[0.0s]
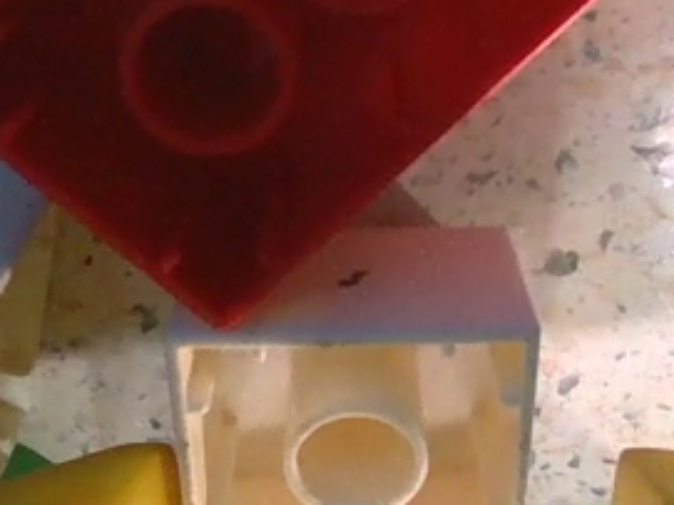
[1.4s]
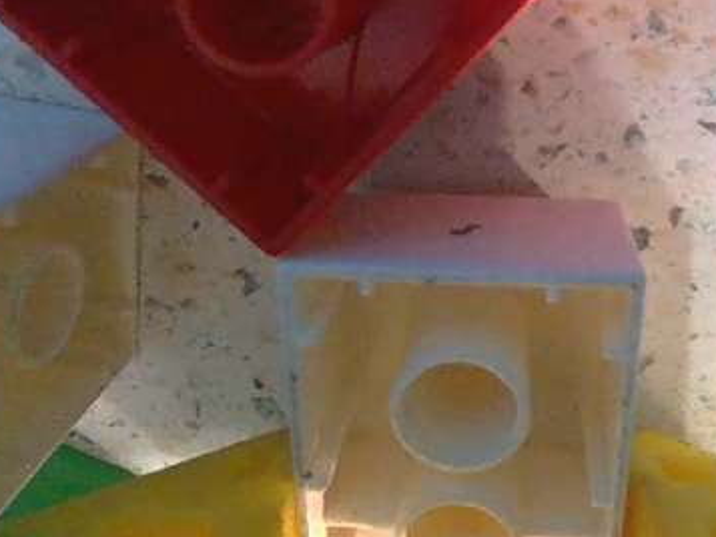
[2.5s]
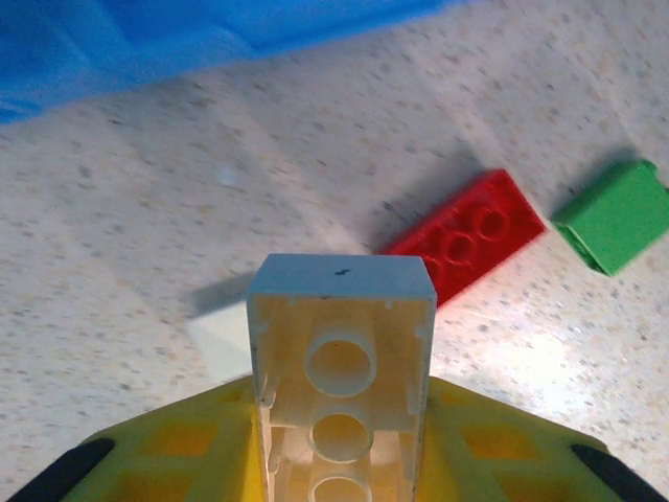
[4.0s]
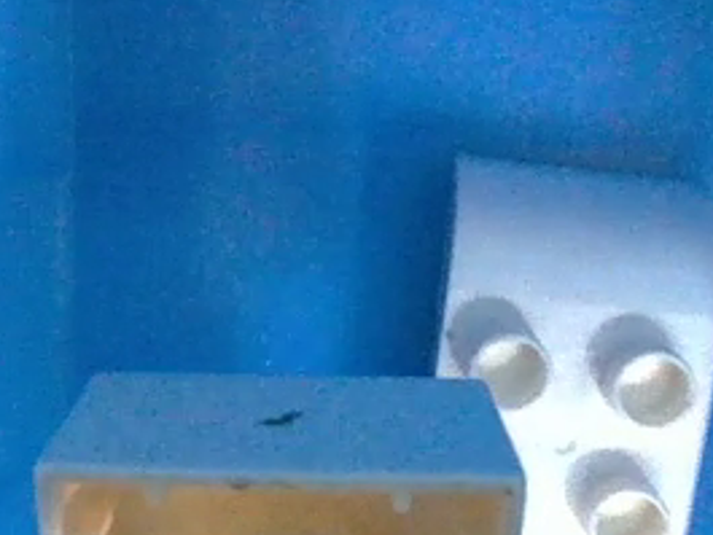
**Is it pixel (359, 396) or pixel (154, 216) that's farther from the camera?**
Pixel (154, 216).

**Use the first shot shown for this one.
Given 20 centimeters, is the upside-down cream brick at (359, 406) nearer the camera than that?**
Yes.

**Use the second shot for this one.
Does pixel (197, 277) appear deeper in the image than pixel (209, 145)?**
Yes.

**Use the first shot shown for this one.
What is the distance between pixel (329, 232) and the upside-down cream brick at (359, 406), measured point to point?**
About 1.7 centimeters.

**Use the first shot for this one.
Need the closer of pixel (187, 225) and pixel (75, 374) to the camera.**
Pixel (187, 225).

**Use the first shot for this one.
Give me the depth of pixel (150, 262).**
About 7.8 centimeters.

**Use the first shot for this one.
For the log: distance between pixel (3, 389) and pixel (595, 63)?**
About 6.4 centimeters.

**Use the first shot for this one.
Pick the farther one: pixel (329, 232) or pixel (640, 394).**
Pixel (640, 394).

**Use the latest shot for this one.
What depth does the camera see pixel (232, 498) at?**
About 7.3 centimeters.

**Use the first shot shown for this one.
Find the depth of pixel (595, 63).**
About 9.4 centimeters.

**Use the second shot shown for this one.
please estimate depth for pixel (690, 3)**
About 7.3 centimeters.

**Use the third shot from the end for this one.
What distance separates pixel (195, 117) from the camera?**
About 7.0 centimeters.

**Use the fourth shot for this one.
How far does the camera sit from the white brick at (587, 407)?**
About 12.2 centimeters.

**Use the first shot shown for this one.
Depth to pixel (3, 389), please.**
About 9.3 centimeters.

